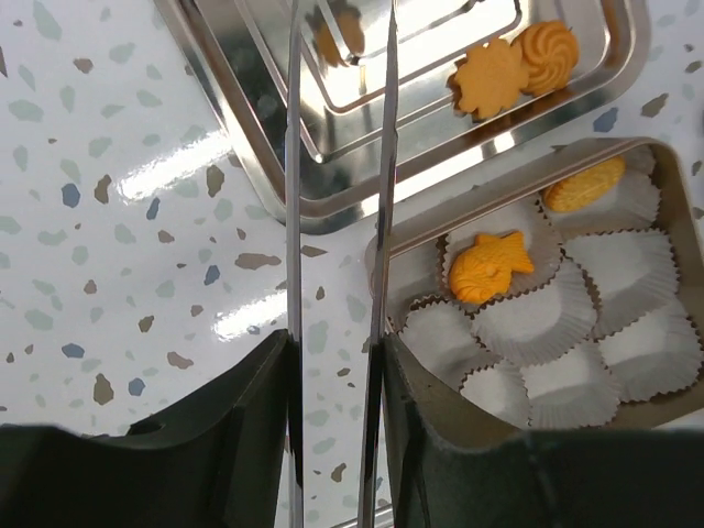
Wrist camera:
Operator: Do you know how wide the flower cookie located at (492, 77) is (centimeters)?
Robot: about 3.9 centimeters
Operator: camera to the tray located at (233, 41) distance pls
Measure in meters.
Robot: about 0.257 meters
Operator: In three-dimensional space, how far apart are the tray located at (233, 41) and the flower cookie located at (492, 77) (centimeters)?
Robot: about 15.7 centimeters
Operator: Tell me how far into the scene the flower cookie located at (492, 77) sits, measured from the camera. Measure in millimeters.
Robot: about 253 millimeters
